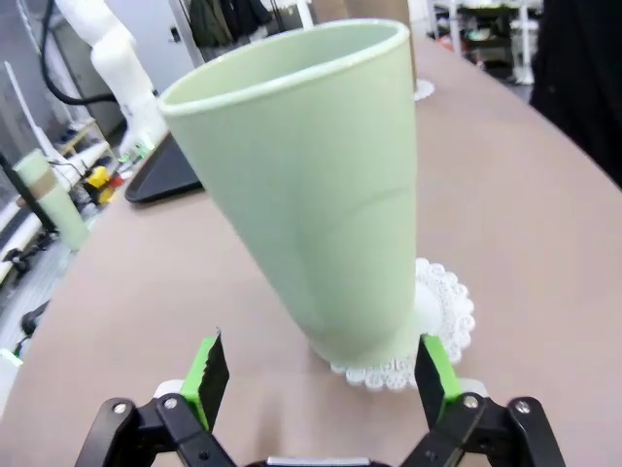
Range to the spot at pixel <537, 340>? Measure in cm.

That's 16.2cm.

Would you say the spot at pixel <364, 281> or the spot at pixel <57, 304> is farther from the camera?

My answer is the spot at pixel <57, 304>.

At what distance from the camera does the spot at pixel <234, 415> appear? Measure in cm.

Maybe 18.3cm.

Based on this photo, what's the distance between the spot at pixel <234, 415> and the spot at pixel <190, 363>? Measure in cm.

approx 5.5cm

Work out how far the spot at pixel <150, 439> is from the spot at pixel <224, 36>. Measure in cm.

I'd say 404.6cm.

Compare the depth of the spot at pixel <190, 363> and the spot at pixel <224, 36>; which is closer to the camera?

The spot at pixel <190, 363> is in front.

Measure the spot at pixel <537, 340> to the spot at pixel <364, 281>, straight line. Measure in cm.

Close to 12.0cm.

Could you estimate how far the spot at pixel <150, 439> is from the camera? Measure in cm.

8.4cm from the camera.

